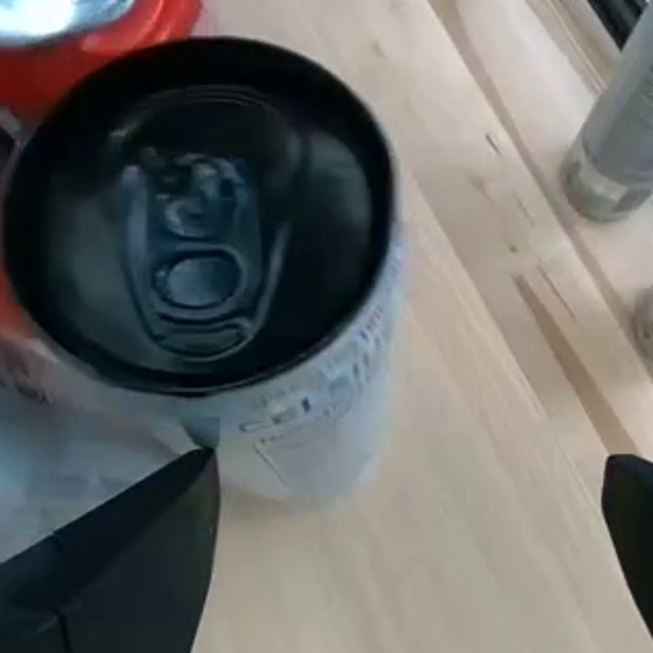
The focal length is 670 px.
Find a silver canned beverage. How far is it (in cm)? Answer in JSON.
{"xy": [202, 245], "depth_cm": 9.6}
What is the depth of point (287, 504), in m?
0.236
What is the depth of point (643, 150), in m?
0.334
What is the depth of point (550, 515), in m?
0.235
